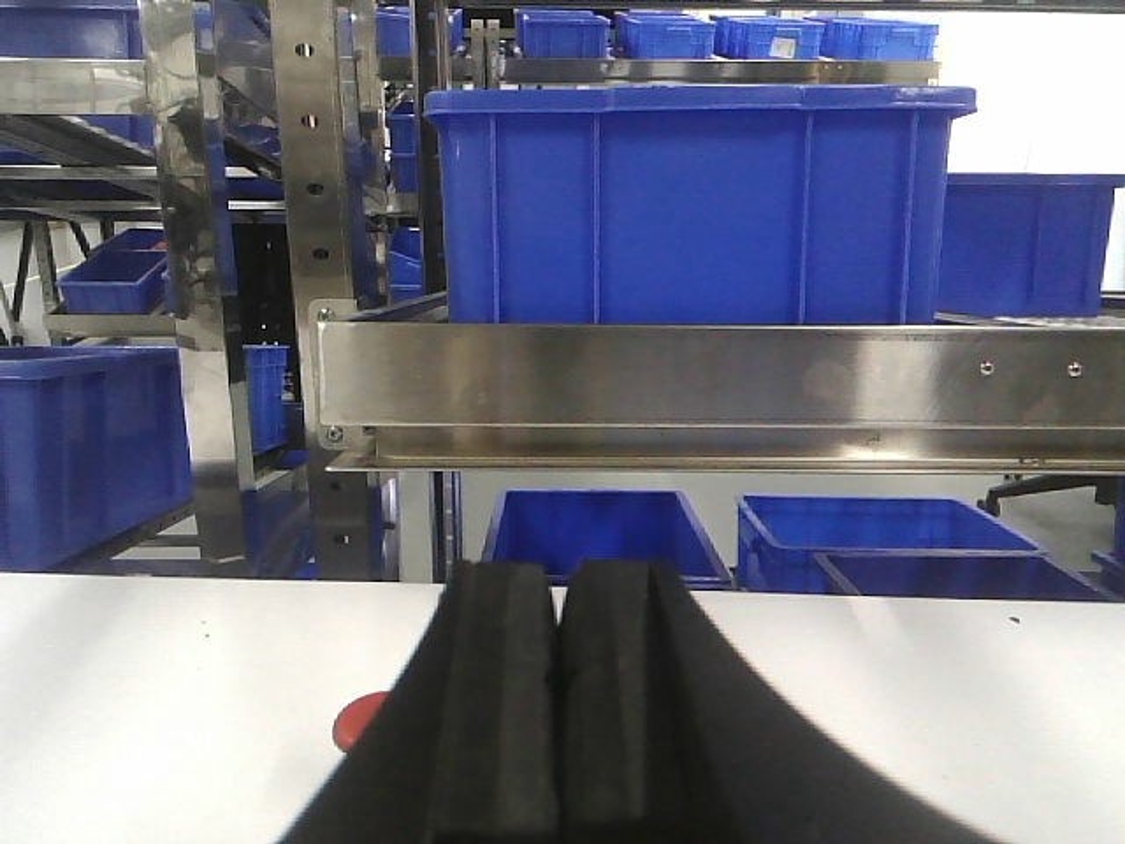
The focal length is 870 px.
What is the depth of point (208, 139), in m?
0.637
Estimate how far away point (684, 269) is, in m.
0.592
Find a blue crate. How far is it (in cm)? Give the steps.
Pixel: (818, 180)
Opposite edges: (445, 204), (943, 204)
Apparent span = 943 - 445 = 498 px
Actual span ≈ 33.4 cm
Distance = focal length * actual span / apparent span = 870 * 33.4 / 498 = 58.3 cm
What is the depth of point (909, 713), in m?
0.459
